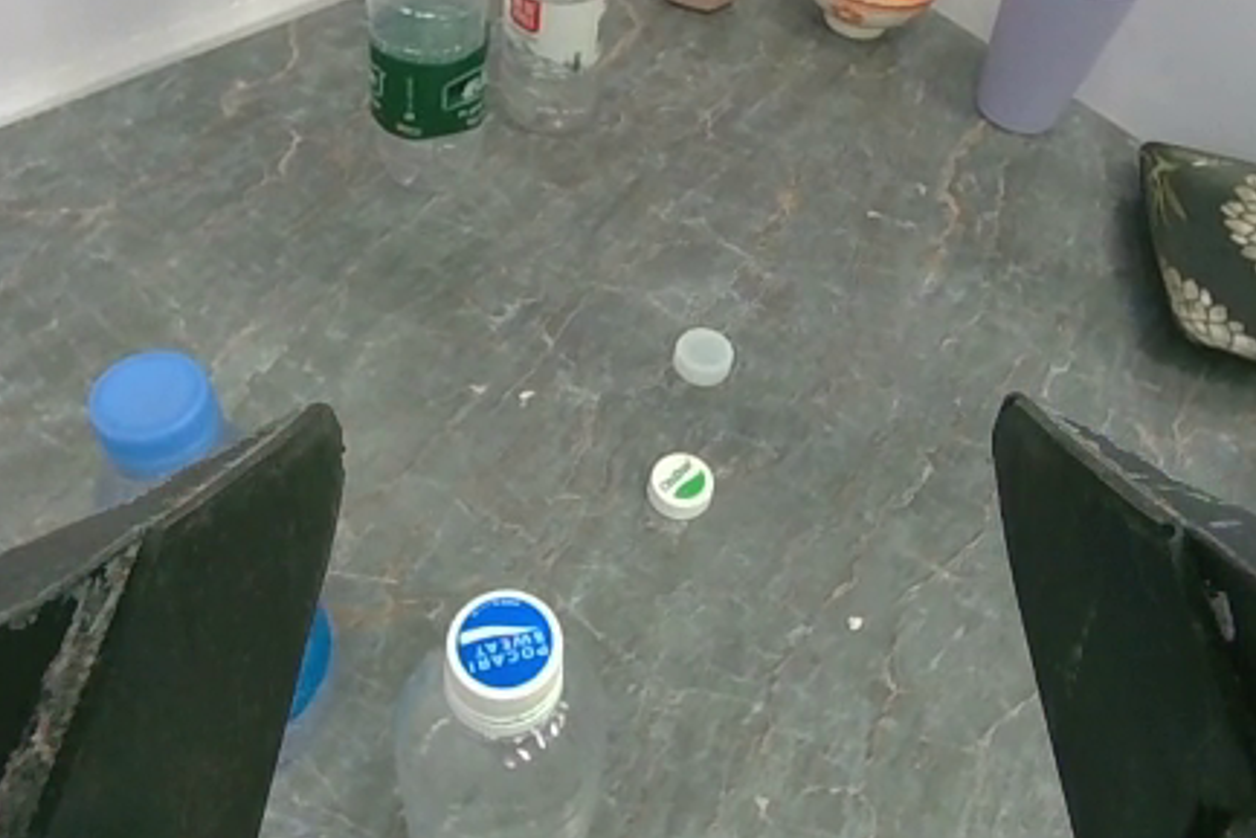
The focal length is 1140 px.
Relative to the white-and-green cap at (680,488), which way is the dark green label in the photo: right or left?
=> Left
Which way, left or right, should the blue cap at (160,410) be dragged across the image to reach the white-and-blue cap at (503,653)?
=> Right
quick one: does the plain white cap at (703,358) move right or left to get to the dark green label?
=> Left
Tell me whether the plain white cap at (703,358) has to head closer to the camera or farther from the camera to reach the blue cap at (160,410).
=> Closer
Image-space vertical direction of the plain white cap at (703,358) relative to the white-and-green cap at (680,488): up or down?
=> Up
